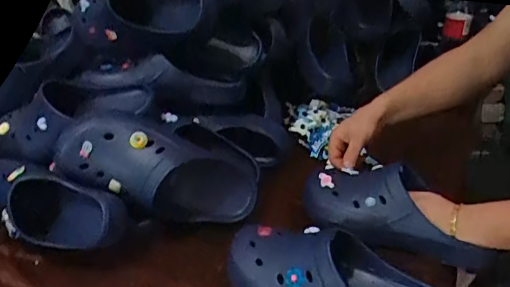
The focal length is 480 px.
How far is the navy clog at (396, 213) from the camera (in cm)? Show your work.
Edges: (303, 200), (496, 251)
Real size ≈ 28.8 cm
Size in pixels = sqrt((496 - 303)^2 + (251 - 200)^2) = 200 px
Depth = focal length * real size / size in pixels = 480 * 28.8 / 200 = 69.1 cm
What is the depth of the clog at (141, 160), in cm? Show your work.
Edges: (65, 130), (250, 211)
Real size ≈ 30.8 cm
Size in pixels = sqrt((250 - 65)^2 + (211 - 130)^2) = 202 px
Depth = focal length * real size / size in pixels = 480 * 30.8 / 202 = 73.2 cm
